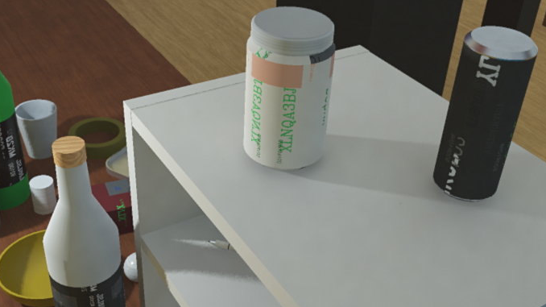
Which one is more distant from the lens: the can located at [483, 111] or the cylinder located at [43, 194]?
Farther: the cylinder
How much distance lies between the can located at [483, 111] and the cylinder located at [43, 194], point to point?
I'd say 70.9 cm.
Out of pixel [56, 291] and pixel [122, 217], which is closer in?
Pixel [56, 291] is closer to the camera.
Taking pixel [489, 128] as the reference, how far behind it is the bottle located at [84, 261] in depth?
Looks like 17.4 cm.
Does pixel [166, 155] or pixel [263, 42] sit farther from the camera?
Farther: pixel [166, 155]
